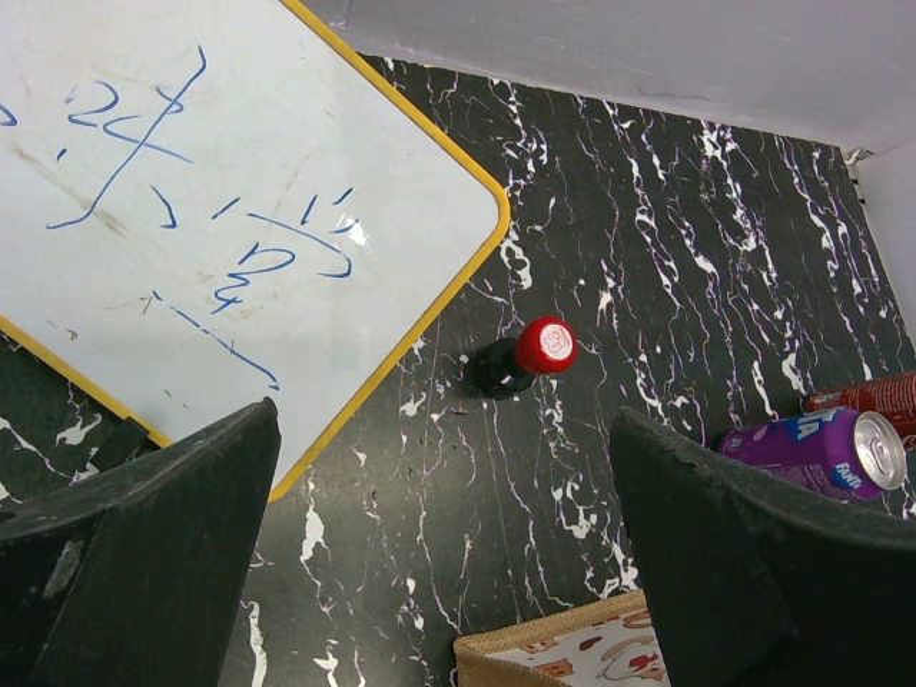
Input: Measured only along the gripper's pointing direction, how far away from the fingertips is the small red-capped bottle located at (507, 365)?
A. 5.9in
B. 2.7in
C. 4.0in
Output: A. 5.9in
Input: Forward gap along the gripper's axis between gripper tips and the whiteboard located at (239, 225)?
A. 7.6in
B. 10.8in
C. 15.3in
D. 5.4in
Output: D. 5.4in
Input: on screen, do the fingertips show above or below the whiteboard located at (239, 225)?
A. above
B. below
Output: B. below
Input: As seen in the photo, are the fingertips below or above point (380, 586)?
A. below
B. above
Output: B. above
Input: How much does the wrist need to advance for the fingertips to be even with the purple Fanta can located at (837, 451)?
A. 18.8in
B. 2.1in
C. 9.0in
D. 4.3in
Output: D. 4.3in
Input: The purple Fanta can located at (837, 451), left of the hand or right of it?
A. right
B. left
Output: A. right
